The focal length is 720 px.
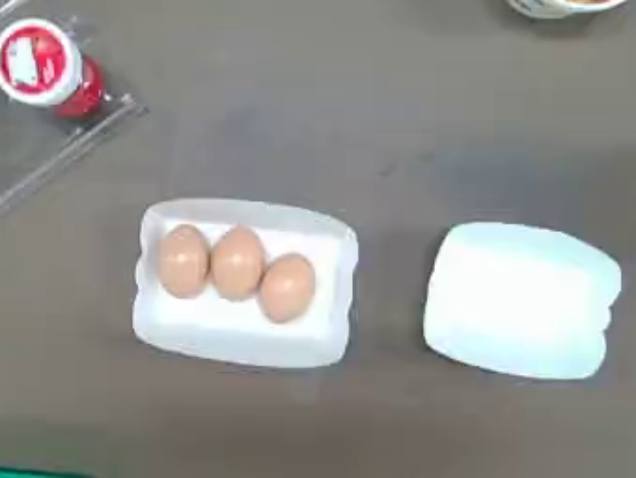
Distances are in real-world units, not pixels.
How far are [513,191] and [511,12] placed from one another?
0.144 metres

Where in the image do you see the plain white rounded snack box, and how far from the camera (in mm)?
[525,301], 595 mm

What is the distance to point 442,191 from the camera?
0.605 m

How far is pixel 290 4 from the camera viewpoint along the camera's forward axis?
1.935 feet

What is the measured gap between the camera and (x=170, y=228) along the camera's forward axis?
22.74 inches

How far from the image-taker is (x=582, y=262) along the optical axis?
59.1cm

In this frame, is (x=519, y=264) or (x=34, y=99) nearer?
(x=34, y=99)

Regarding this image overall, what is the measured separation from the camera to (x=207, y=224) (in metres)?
0.579

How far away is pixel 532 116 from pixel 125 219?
1.125 feet

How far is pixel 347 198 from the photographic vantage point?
1.967ft

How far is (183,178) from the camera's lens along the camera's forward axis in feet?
1.933

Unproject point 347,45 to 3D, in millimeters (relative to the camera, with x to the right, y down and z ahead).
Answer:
(23, -155, 594)

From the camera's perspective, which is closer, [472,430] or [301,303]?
[301,303]

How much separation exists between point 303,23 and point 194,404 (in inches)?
12.82

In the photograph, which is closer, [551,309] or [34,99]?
[34,99]

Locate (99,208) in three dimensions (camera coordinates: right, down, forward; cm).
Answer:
(-18.0, -2.5, 58.5)

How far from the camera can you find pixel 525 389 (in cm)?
61.7

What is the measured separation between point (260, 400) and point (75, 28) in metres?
0.340
